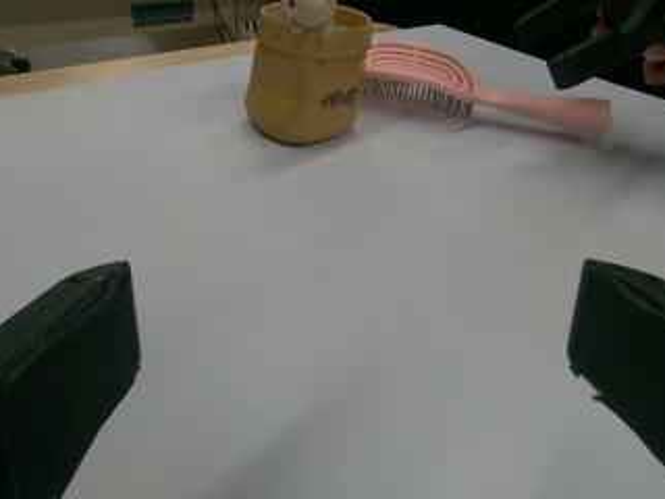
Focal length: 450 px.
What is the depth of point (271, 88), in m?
0.296
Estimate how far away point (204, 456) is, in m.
0.143
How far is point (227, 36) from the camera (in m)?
1.607
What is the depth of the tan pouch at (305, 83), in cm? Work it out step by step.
True span ≈ 7.1 cm
Edge pixels: (297, 142), (314, 29)
Apparent span = √((314 − 297)² + (142 − 29)²) = 114 px
Distance = focal length × true span / apparent span = 450 × 7.1 / 114 = 28.0 cm
